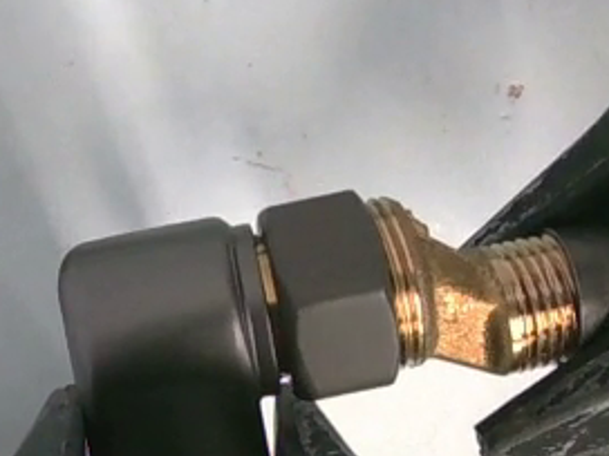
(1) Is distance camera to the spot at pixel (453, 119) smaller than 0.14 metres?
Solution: no
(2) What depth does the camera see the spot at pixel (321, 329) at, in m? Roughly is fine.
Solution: 0.12 metres
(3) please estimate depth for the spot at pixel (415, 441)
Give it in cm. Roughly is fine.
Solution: 24 centimetres
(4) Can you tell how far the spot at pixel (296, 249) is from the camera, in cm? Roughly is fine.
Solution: 12 centimetres
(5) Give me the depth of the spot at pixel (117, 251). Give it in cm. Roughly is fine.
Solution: 12 centimetres
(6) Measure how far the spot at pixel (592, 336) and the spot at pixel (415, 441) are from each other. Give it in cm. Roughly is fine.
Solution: 12 centimetres
